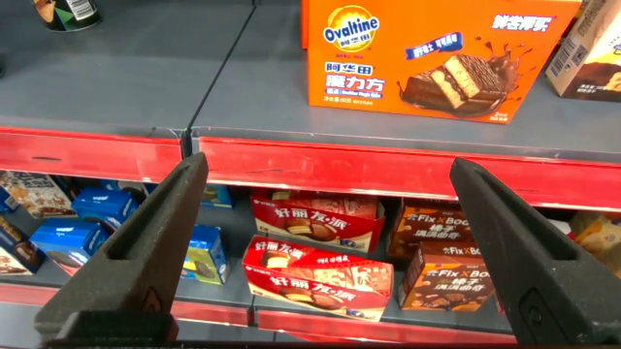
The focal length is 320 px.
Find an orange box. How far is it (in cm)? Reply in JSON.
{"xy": [438, 53], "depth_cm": 22.7}
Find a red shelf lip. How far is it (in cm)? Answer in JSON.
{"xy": [389, 166], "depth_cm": 25.2}
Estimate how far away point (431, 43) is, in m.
0.223
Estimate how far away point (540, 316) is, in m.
0.075
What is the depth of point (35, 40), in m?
0.385
